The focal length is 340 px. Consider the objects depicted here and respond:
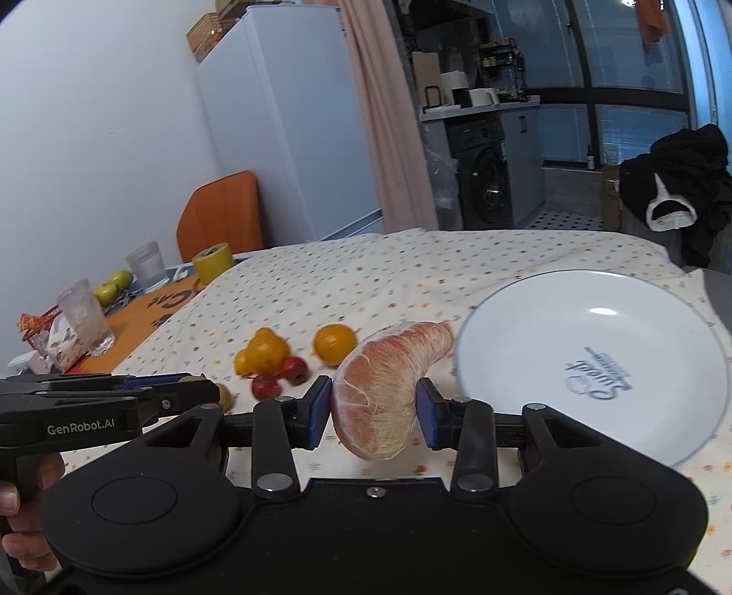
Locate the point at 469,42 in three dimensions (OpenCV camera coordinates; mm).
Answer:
(744, -2089, 2086)

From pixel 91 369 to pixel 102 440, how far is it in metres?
0.485

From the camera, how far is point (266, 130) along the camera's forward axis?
976 millimetres

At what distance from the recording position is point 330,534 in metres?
0.044

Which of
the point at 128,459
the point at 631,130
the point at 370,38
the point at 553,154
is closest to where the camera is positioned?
the point at 128,459

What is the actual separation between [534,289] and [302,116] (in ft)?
3.209

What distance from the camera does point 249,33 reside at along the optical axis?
777 millimetres

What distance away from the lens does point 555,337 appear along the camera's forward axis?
0.837 feet

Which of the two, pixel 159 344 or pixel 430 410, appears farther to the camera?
pixel 159 344

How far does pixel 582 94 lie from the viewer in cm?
185.3

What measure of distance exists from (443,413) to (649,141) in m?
2.794

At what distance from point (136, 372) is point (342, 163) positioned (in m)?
0.973

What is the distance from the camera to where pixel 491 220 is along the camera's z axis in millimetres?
1845

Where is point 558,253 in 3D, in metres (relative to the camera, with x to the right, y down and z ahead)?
(0.233, -0.064, 0.392)

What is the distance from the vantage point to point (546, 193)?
2.431 meters

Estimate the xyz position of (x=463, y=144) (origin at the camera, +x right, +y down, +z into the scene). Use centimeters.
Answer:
(43.8, -79.4, 155.3)

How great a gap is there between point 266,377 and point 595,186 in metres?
2.671

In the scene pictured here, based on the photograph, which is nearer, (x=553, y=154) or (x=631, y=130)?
(x=631, y=130)

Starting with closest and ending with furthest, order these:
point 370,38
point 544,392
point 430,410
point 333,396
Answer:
point 430,410
point 333,396
point 544,392
point 370,38

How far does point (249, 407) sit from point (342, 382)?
0.191 meters

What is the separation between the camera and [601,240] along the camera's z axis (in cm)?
39.1

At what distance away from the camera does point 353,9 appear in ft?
3.039

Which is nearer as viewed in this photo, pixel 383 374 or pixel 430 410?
pixel 430 410
